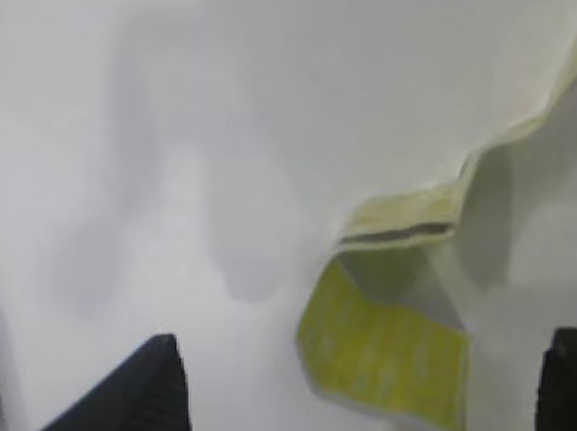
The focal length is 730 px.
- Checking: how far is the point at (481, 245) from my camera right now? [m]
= 0.136
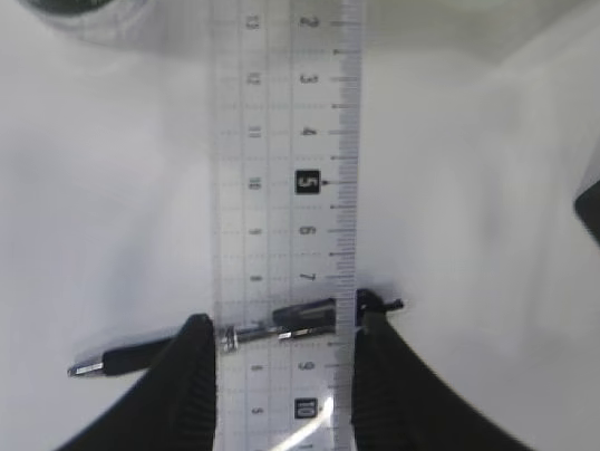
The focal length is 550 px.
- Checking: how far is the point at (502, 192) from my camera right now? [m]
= 0.255
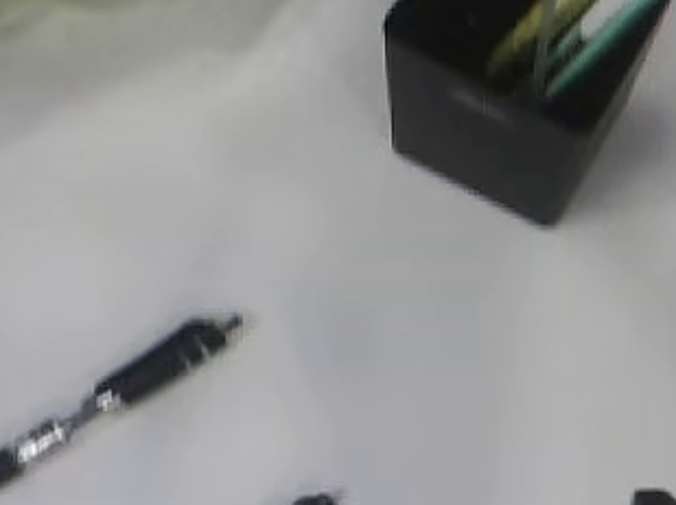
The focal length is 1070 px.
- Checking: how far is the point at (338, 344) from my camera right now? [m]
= 0.413
